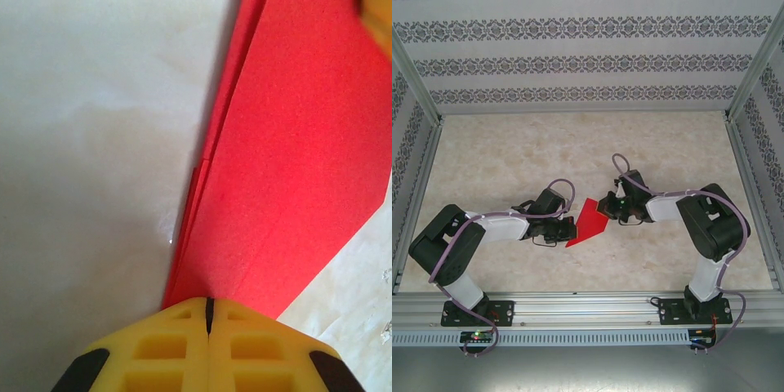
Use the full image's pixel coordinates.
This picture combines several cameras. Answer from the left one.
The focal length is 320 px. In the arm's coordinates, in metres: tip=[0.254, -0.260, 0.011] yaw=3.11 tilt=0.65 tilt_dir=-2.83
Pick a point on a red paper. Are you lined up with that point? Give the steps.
Red paper: pixel (293, 163)
Going straight down, the gripper lands at: (205, 312)
Gap right in the picture ≈ 0.028 m
Gap up in the picture ≈ 0.043 m
Picture right, in the arm's axes = (cos(yaw), sin(yaw)) = (cos(3.11), sin(3.11)) = (-1.000, 0.032)
Picture up, in the arm's axes = (-sin(yaw), cos(yaw)) = (-0.032, -1.000)
Move = gap right × picture right + gap up × picture up = 0.028 × (-1.000, 0.032) + 0.043 × (-0.032, -1.000) = (-0.029, -0.042) m
New position = tip + move = (0.254, -0.260) + (-0.029, -0.042) = (0.225, -0.302) m
Distance to move = √((-0.029)² + (-0.042)²) = 0.051 m
Lined up (within 0.02 m)? 0.051 ≥ 0.02, so no
